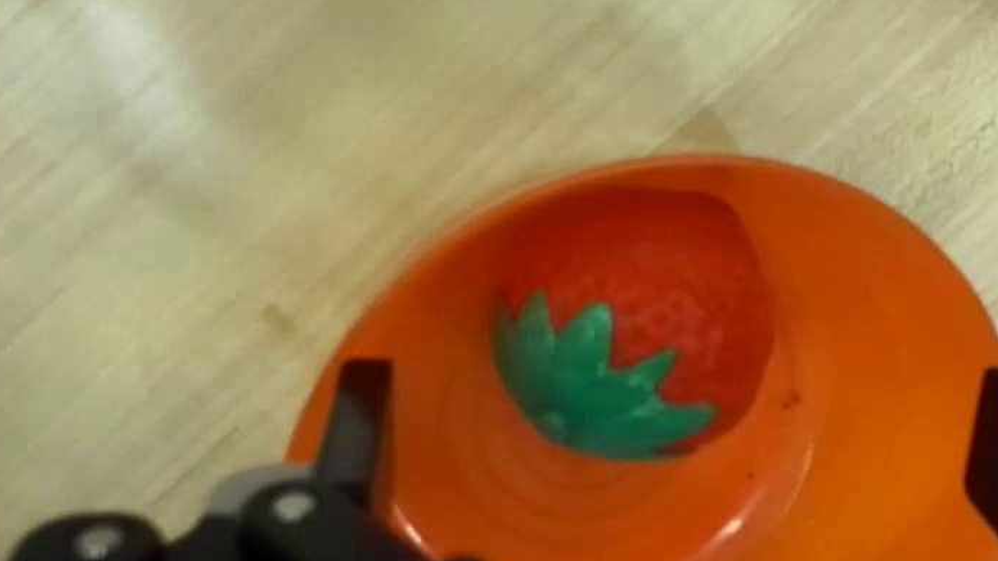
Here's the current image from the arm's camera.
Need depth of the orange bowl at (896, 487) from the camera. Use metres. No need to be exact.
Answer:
0.20 m
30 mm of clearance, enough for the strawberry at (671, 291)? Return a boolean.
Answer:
false
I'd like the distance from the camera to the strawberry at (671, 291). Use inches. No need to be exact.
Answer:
7 in
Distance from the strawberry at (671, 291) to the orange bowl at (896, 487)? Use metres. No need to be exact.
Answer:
0.06 m
